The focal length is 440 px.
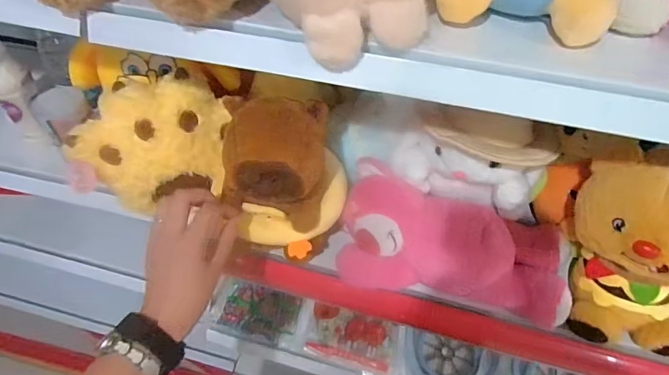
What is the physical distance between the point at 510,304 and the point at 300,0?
39.9 cm

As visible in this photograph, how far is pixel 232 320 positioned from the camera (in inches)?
32.87

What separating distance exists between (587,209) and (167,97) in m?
0.484

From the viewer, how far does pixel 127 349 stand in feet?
1.266

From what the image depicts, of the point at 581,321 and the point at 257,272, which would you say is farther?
the point at 257,272

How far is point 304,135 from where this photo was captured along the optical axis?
1.448 feet

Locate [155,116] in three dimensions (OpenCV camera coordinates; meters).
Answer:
(-0.215, -0.086, 0.528)

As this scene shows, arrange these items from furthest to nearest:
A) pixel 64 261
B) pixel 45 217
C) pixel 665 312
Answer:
pixel 64 261 > pixel 45 217 > pixel 665 312

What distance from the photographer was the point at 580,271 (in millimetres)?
518

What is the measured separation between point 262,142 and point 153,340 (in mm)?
211

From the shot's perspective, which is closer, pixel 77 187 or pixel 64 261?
pixel 77 187

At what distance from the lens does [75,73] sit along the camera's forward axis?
59.8 centimetres

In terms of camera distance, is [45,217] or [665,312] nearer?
[665,312]

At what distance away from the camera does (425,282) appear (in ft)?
1.677

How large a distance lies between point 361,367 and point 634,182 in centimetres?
55.0

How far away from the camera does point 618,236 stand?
42.3 centimetres

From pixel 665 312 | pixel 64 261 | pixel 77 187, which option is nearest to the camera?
pixel 665 312

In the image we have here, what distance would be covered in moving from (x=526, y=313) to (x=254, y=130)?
1.193ft

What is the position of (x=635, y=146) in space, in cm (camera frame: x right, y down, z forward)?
(29.1, -4.0, 42.4)

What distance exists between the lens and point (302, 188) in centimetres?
45.0

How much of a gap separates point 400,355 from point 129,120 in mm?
594

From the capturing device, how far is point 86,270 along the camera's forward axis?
3.481ft

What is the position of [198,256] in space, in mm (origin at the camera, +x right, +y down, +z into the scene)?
(-133, 68, 427)
